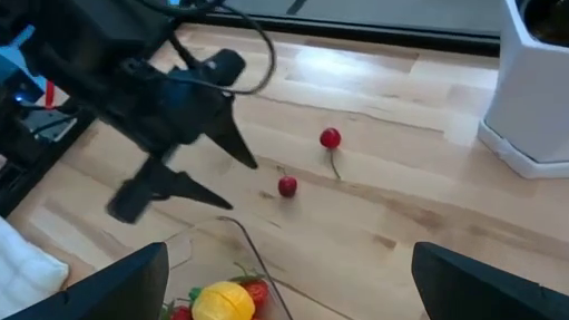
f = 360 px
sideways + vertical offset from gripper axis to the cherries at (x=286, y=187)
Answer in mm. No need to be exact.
11 mm to the right, then 79 mm down
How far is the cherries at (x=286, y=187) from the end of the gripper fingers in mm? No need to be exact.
Approx. 296 mm
